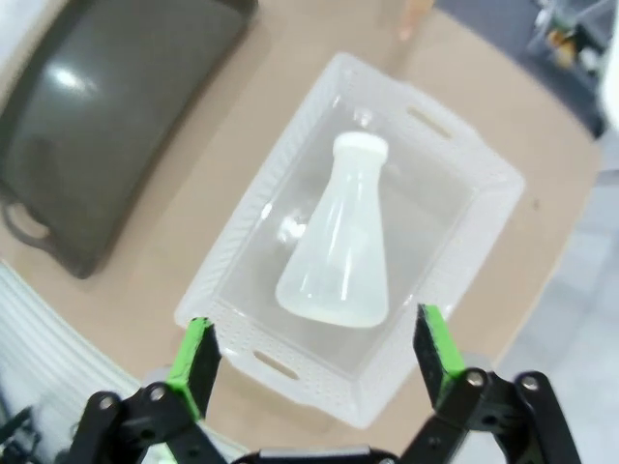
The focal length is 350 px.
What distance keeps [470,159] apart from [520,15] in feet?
5.15

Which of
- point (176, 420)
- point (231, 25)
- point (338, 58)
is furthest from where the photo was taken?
point (231, 25)

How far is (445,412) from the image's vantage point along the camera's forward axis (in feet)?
0.26

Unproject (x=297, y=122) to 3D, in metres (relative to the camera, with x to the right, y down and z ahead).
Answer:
(-0.011, -0.101, 0.290)

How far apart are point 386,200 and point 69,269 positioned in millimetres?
374

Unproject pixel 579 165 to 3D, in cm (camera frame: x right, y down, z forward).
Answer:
(35.5, -9.7, 35.6)

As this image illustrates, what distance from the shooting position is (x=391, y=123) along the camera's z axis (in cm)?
34.1

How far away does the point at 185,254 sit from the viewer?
1.221ft

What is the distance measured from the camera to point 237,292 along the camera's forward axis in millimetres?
372

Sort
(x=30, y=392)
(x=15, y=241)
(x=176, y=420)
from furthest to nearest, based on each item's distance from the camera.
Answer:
(x=30, y=392) > (x=15, y=241) > (x=176, y=420)

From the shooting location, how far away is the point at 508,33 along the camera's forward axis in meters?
1.21

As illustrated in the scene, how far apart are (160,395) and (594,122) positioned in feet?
6.27

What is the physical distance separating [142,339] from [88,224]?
155 mm

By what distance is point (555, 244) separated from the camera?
0.36 meters

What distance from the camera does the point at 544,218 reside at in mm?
362

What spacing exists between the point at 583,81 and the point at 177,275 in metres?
1.75

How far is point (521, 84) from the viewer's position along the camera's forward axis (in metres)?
0.35

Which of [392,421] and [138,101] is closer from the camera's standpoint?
[138,101]

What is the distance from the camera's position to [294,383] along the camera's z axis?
1.026 ft

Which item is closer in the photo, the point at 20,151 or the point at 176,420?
the point at 176,420

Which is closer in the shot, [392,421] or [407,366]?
[407,366]

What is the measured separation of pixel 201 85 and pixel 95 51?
0.569 feet

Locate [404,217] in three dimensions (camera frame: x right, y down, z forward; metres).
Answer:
(0.101, -0.023, 0.364)
